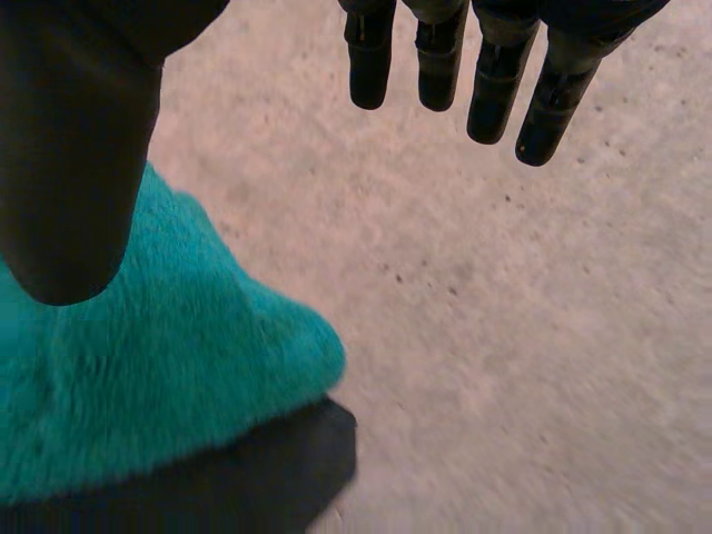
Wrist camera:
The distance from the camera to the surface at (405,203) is 597mm.
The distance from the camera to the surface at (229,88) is 625mm.
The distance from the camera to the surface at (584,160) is 575mm.
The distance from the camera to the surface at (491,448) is 579mm.
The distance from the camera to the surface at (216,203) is 623mm.
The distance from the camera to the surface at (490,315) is 583mm.
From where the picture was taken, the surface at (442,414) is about 586mm away.
